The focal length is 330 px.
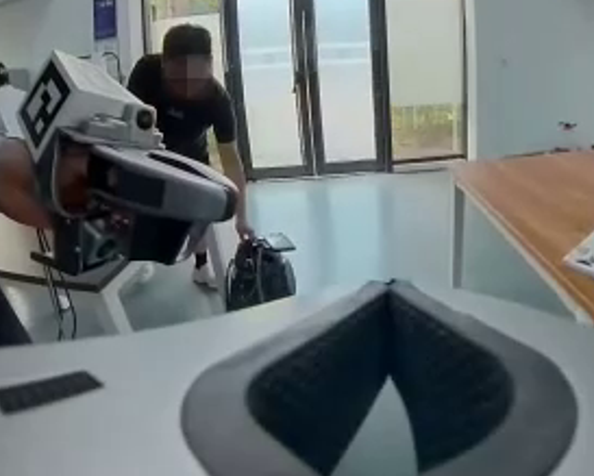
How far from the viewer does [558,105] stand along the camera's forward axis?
2703 mm

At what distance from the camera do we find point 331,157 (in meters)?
3.622

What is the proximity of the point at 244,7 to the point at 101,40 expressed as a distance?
1.592 meters

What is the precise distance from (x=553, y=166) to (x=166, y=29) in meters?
3.885

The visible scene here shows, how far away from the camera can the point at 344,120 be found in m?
3.396

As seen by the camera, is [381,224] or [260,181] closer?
[381,224]

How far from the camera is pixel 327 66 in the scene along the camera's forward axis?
10.286ft

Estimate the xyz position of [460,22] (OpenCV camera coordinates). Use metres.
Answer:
(1.713, -2.283, 2.724)

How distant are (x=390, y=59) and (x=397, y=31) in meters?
0.323

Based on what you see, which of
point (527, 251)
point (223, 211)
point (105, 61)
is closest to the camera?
point (223, 211)

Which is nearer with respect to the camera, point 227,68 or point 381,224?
point 381,224

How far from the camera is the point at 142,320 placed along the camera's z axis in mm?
1998

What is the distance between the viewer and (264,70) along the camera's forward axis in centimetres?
323.2

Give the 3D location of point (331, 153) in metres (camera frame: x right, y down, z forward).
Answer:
(0.367, -0.926, 3.595)

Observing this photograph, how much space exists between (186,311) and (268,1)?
295.8 centimetres

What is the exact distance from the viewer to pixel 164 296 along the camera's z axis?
2.167m

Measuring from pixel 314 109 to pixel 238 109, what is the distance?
2.724 ft

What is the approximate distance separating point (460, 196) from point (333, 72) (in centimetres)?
245.0

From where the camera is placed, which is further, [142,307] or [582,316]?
[142,307]

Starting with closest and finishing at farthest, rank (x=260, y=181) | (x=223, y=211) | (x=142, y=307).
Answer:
(x=223, y=211) → (x=142, y=307) → (x=260, y=181)

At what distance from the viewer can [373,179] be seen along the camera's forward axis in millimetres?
3517

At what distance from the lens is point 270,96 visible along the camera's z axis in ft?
11.005

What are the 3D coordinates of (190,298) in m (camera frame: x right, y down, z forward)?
(-0.645, 0.381, 2.130)
